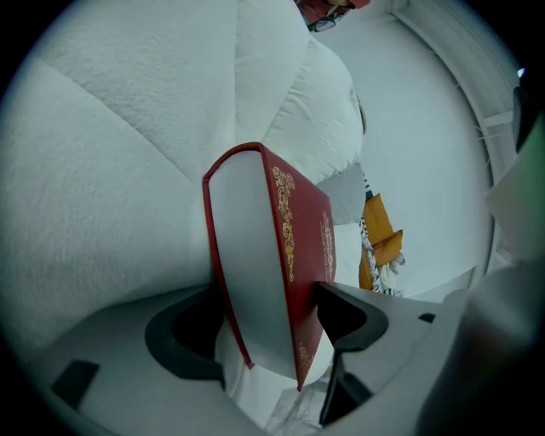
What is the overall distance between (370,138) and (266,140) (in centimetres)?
161.3

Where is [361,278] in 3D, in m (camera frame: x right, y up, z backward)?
(0.845, -0.545, -1.003)

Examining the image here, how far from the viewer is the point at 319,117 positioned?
268 mm

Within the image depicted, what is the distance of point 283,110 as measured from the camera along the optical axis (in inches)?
8.77

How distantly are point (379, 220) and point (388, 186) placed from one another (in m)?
0.435

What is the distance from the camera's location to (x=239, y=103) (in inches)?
5.42

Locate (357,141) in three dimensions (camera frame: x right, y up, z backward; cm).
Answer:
(31.2, 28.4, -37.4)

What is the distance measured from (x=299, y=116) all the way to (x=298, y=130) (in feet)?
0.116

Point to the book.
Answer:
(256,256)

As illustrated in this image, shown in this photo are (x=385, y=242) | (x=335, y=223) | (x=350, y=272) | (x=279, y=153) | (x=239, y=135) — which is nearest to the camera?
(x=239, y=135)

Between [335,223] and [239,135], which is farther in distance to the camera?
[335,223]

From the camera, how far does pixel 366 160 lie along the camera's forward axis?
1218 millimetres

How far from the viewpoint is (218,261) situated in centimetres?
7.4

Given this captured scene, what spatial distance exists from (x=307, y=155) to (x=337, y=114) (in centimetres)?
15.8

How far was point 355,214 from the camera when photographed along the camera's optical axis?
1.588 ft

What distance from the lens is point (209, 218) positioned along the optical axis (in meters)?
0.077

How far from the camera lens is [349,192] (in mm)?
447

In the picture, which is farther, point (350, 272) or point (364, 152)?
point (364, 152)
